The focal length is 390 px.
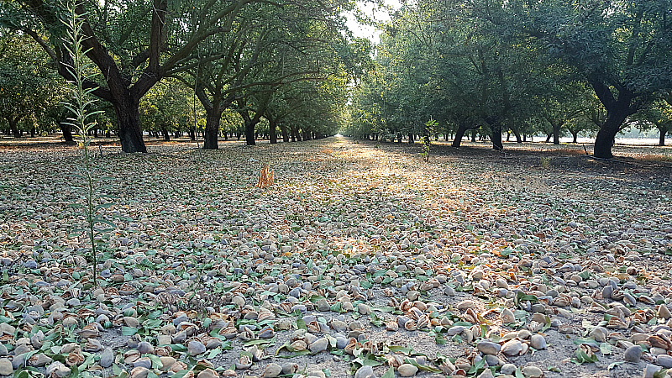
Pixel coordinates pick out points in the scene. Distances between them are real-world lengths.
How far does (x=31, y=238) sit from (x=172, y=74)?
14785 mm

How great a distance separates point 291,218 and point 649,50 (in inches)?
668

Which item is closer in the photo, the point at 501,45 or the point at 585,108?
the point at 501,45

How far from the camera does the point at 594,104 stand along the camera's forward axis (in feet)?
101

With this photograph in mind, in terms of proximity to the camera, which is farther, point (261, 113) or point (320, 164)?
point (261, 113)

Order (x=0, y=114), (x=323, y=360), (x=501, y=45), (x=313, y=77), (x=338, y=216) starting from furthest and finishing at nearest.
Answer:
(x=0, y=114)
(x=313, y=77)
(x=501, y=45)
(x=338, y=216)
(x=323, y=360)

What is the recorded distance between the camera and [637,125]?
36.5 meters

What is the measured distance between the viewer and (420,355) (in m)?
2.63

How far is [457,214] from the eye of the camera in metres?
7.02

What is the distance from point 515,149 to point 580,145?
15426mm

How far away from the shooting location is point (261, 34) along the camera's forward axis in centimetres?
1983

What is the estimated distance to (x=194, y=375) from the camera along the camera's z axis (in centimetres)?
240

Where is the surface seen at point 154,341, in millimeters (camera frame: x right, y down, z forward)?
(-1298, 1088, 2801)

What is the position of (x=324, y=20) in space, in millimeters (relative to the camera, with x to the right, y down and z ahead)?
(-427, -6340, 14773)

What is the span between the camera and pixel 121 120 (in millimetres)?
17312

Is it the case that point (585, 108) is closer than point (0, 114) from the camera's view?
No

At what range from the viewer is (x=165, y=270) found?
4203 millimetres

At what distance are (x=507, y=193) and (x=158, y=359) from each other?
337 inches

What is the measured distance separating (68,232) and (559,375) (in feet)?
19.7

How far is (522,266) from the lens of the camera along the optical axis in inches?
173

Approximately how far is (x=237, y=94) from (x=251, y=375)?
2522cm

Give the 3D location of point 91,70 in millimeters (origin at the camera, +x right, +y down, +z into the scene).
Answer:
(-16876, -8162, 27141)

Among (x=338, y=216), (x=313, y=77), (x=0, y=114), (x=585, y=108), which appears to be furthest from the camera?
(x=585, y=108)
